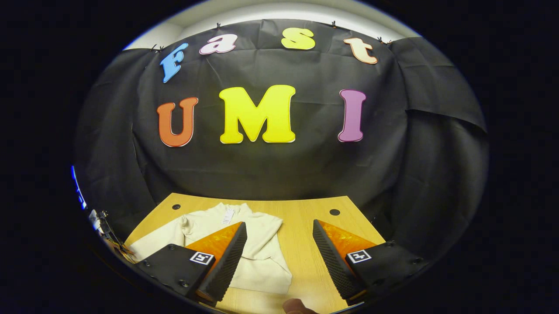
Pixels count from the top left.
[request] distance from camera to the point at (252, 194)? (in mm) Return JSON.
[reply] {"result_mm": 760}
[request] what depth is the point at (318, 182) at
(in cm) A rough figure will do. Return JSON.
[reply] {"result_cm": 75}
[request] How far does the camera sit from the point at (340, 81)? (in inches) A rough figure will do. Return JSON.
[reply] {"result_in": 22}
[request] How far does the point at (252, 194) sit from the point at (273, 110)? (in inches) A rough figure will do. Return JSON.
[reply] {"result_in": 21}
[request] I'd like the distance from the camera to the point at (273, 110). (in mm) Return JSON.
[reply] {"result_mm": 608}
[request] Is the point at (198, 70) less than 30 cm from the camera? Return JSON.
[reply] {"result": false}
